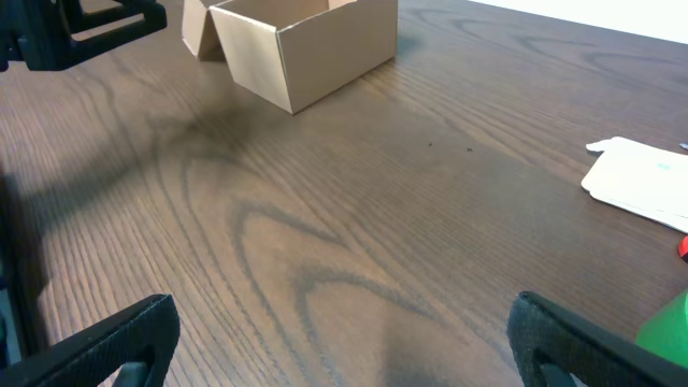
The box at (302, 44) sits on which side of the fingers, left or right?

Left

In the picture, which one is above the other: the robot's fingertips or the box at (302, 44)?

The box at (302, 44)

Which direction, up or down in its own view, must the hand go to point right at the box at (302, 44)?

Up

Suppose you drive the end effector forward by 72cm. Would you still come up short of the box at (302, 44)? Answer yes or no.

No

